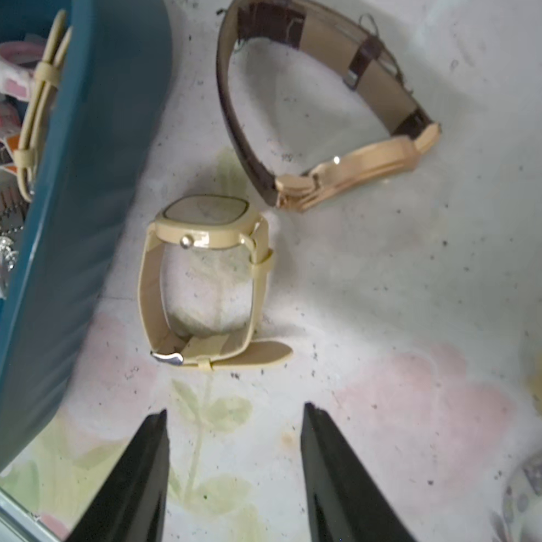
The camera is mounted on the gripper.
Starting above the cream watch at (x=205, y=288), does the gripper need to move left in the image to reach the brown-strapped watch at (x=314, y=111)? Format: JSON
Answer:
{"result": "no"}
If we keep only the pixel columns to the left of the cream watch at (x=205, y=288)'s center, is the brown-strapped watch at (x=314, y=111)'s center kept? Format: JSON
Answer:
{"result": "no"}
